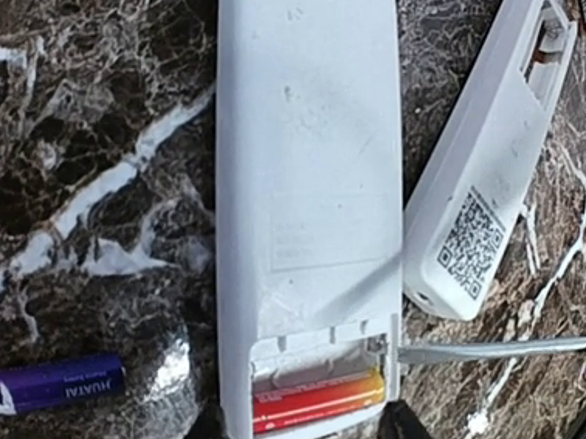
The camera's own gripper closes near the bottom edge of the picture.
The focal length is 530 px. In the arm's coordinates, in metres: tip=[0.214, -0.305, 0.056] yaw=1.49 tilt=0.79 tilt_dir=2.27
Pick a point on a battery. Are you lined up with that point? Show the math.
Battery: pixel (309, 402)
Spot straight below the gripper: (227, 382)
Gap right in the image ≈ 0.021 m
Gap up in the image ≈ -0.008 m
Image right, in the arm's axes = (cos(yaw), sin(yaw)) = (cos(1.49), sin(1.49)) = (0.081, 0.997)
Image up, in the arm's axes = (-sin(yaw), cos(yaw)) = (-0.997, 0.081)
Move = gap right × image right + gap up × image up = 0.021 × (0.081, 0.997) + (-0.008) × (-0.997, 0.081) = (0.010, 0.020) m
New position = tip + move = (0.214, -0.305) + (0.010, 0.020) = (0.224, -0.285) m
Distance to move = √(0.010² + 0.020²) = 0.022 m
Lined up (within 0.02 m)? 0.022 ≥ 0.02, so no
